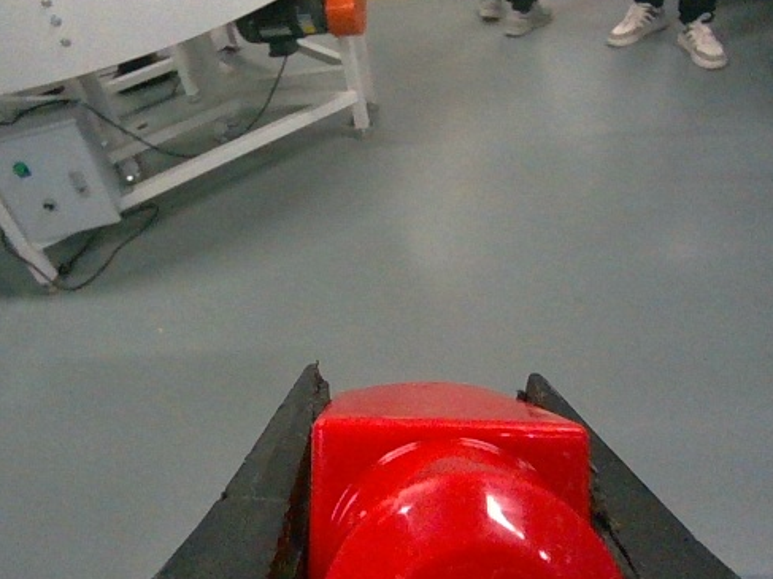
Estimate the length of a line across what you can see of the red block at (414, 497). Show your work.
Physical size ≈ 3.1 cm
Opposite edges: (311, 497), (588, 497)
Size in pixels = 588 - 311 = 277 px
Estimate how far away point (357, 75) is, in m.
2.105
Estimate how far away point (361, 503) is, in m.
0.069
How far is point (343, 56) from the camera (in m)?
2.069
